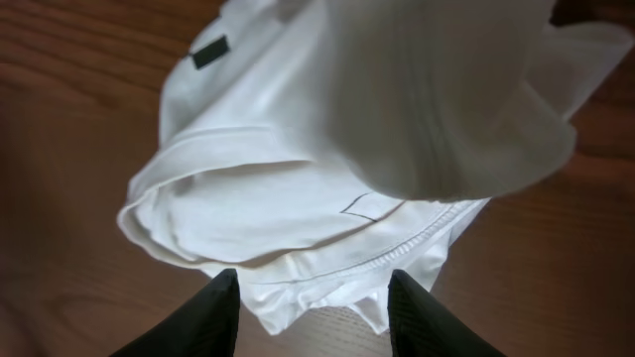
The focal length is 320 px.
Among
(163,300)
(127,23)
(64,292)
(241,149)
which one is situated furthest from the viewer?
(64,292)

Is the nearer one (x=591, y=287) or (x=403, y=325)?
(x=403, y=325)

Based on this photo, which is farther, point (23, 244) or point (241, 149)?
point (23, 244)

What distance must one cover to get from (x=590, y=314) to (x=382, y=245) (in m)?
0.137

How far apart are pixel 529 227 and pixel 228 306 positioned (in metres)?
0.179

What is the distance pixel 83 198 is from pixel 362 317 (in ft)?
0.793

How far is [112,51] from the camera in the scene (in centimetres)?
21.5

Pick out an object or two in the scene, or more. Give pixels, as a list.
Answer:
- small black tag (209, 51)

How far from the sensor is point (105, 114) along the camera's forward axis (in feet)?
0.762

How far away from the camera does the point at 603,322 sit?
190mm

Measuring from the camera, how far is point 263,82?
0.134 m

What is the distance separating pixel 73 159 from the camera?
25.3cm

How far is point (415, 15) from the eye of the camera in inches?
6.03

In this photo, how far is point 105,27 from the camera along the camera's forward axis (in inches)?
8.30

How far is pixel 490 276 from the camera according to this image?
0.653ft

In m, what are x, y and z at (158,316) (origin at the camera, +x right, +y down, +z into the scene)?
(-0.141, 0.126, 0.287)

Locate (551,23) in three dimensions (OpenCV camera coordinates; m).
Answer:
(0.112, -0.073, 0.151)

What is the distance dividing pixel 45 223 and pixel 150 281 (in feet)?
0.366
